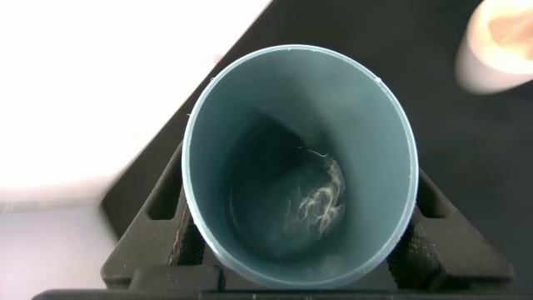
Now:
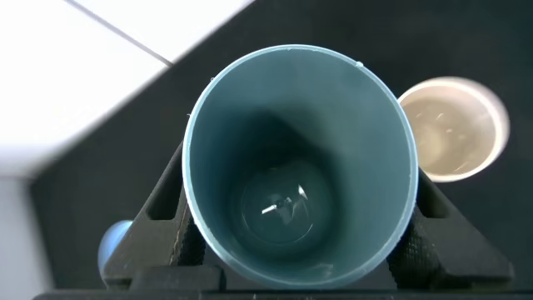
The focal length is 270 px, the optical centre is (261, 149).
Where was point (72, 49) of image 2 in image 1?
[140, 49]
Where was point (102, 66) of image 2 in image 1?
[163, 64]
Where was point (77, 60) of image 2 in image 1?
[144, 60]
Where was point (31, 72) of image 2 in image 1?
[106, 77]
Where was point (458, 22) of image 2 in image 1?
out of view
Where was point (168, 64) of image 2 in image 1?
[217, 57]
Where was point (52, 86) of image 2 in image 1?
[121, 90]
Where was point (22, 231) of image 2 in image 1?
[99, 244]
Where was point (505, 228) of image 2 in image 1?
out of view
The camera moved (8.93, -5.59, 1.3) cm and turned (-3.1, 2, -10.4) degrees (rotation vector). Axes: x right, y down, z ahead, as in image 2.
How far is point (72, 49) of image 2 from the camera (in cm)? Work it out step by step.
In image 1: (140, 49)
Lens distortion: small
Without the rotation = (140, 49) rotated by (3.1, -2, 10.4) degrees = (148, 8)
Parallax in x = 148 - 72 = 76 px
Pixels from centre = 148 - 261 = -113 px
Depth = (focal length · move right - pixels from centre · move ahead) / parallax = (270 · 8.93 - (-113) · 1.3) / 76 = (2411.1 - (-146.9)) / 76 = 2558 / 76 = 33.7 cm
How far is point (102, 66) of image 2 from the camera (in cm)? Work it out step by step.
In image 1: (163, 64)
Lens distortion: small
Without the rotation = (163, 64) rotated by (3.1, -2, 10.4) degrees = (169, 29)
Parallax in x = 169 - 102 = 67 px
Pixels from centre = 169 - 261 = -92 px
Depth = (focal length · move right - pixels from centre · move ahead) / parallax = (270 · 8.93 - (-92) · 1.3) / 67 = (2411.1 - (-119.6)) / 67 = 2530.7 / 67 = 37.8 cm
